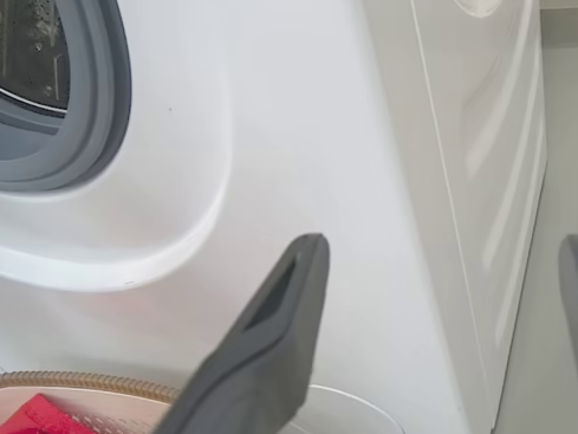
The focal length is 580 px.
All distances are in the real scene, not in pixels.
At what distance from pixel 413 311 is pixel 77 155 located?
8.24 inches

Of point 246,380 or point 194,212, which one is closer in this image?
point 246,380

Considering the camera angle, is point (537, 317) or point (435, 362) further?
point (537, 317)

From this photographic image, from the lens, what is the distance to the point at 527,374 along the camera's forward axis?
479 mm

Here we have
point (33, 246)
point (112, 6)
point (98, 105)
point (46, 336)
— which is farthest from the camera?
point (46, 336)

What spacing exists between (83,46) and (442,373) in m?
0.254

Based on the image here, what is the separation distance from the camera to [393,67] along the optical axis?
8.81 inches

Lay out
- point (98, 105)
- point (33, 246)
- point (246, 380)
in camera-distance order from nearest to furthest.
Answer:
point (246, 380)
point (98, 105)
point (33, 246)

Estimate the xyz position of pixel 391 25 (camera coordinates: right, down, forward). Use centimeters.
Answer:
(4.0, -7.5, 21.9)

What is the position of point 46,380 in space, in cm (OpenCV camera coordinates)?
(-17.9, 12.3, 50.4)

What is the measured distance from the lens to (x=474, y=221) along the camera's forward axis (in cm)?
35.2

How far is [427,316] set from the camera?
299 millimetres

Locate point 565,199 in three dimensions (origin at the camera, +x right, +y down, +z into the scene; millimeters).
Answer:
(309, -16, 602)

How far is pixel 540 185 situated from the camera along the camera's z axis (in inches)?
23.85

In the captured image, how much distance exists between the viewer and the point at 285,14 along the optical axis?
208 mm

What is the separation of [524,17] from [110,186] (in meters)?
0.350

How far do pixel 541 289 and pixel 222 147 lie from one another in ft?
1.266

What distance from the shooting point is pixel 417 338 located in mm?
316

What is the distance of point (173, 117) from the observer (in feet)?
0.993

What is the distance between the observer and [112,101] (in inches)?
12.30

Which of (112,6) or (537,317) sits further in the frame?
(537,317)

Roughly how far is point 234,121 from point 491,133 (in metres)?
0.200

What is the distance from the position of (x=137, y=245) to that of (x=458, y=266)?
20.4 centimetres
